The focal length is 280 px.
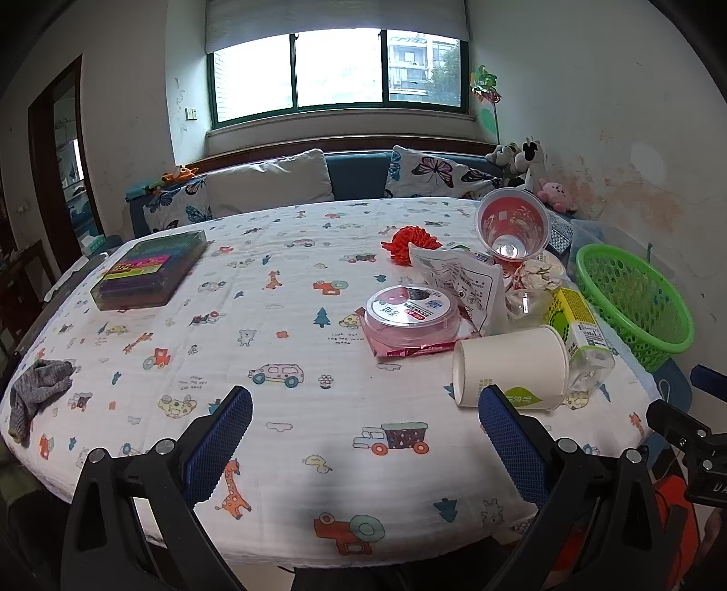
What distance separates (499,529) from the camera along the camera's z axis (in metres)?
0.13

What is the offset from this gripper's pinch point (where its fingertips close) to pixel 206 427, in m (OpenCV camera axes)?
(-0.051, 0.004, -0.054)

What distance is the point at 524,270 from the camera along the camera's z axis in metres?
0.26

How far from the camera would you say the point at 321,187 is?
122.1cm

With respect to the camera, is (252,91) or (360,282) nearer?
(360,282)

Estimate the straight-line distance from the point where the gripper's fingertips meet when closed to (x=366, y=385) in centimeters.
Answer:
11.1

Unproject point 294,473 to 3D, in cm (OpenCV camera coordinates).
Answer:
(-4.9, 11.8, 17.3)

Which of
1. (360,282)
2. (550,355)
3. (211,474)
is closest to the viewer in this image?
(211,474)

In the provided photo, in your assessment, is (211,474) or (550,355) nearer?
(211,474)

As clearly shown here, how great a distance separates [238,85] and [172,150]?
2.952ft

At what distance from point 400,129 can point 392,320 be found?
2010 millimetres

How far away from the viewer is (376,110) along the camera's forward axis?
1.65 metres

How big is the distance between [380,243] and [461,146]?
154.6cm

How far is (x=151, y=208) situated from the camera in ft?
3.68

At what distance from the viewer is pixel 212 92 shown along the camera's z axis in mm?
1461

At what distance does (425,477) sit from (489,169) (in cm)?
158.8

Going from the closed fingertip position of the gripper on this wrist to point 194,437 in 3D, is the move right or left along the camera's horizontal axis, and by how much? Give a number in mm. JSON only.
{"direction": "left", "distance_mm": 53}

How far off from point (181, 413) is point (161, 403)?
0.03 meters

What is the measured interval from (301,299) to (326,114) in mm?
1898

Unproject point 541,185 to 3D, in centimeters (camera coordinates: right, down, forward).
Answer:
(90.1, -62.5, 109.5)

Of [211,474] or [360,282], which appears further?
[360,282]

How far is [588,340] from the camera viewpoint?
0.616 feet

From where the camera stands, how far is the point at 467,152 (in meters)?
1.53

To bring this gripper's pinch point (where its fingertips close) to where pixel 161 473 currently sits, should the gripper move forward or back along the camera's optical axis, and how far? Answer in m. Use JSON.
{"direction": "back", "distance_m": 0.080}

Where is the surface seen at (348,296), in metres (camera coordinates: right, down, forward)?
(-0.018, -0.016, 0.344)

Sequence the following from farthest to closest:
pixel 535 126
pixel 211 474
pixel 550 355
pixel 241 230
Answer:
pixel 535 126 > pixel 241 230 > pixel 550 355 > pixel 211 474

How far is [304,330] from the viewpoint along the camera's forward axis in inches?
11.68
